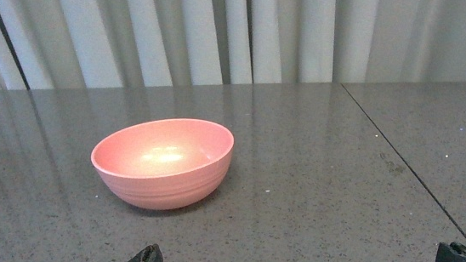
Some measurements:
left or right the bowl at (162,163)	left
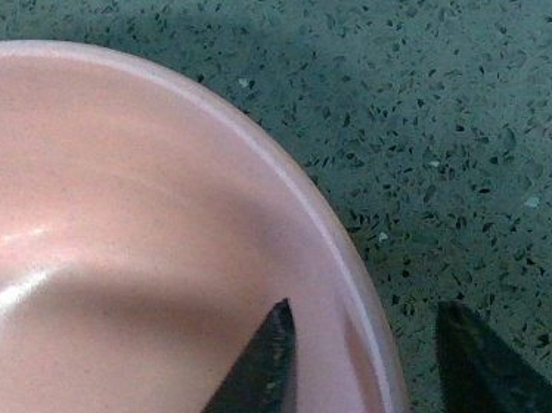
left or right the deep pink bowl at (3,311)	left
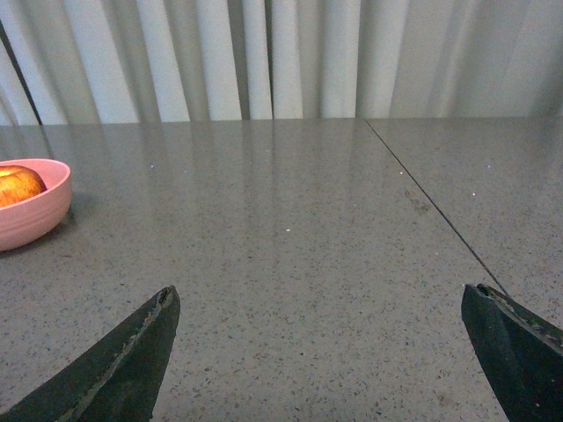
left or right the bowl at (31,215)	left
